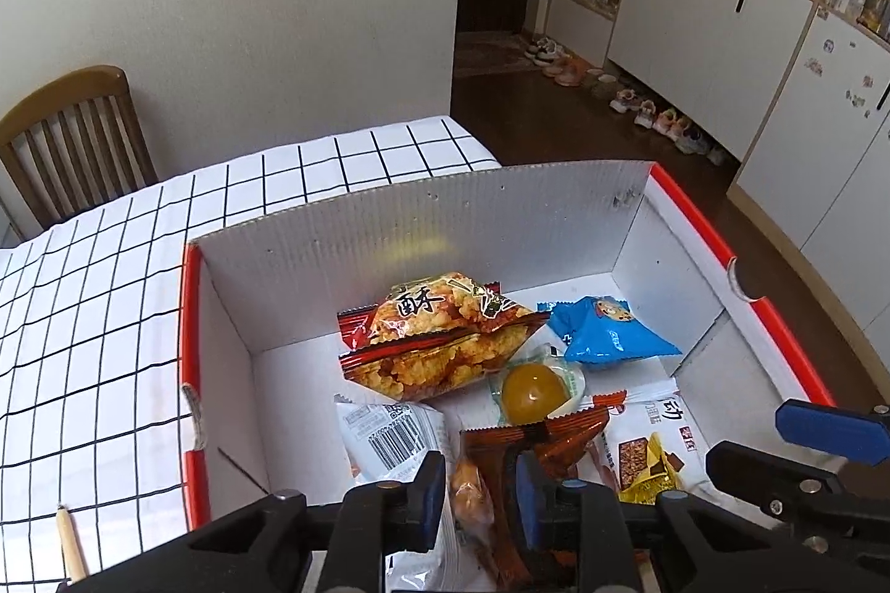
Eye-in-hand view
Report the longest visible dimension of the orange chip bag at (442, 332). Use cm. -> about 9.4 cm
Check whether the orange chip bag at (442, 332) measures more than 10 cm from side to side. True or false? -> false
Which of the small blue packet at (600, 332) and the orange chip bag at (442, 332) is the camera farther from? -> the small blue packet
